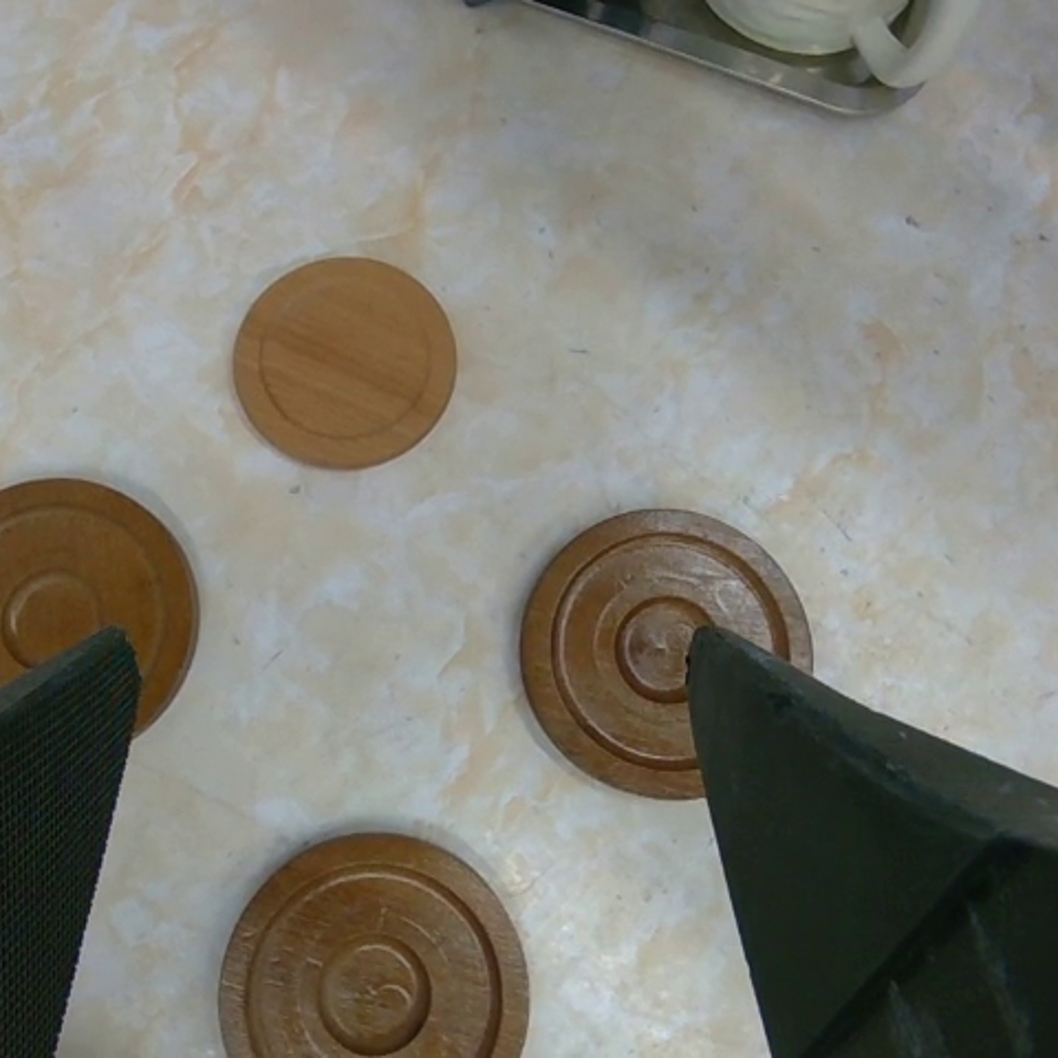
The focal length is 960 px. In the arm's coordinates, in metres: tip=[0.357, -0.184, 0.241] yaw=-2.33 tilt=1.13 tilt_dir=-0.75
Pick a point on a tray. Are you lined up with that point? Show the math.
Tray: pixel (783, 67)
Spot straight below the gripper: (428, 727)
Gap right in the image ≈ 0.159 m
Gap up in the image ≈ 0.283 m
Image right, in the arm's axes = (cos(yaw), sin(yaw)) = (cos(-2.33), sin(-2.33)) = (-0.688, -0.725)
Image up, in the arm's axes = (-sin(yaw), cos(yaw)) = (0.725, -0.688)
Move = gap right × image right + gap up × image up = 0.159 × (-0.688, -0.725) + 0.283 × (0.725, -0.688) = (0.096, -0.310) m
New position = tip + move = (0.357, -0.184) + (0.096, -0.310) = (0.453, -0.494) m
Distance to move = √(0.096² + (-0.310)²) = 0.325 m
Lined up (within 0.02 m)? 0.325 ≥ 0.02, so no
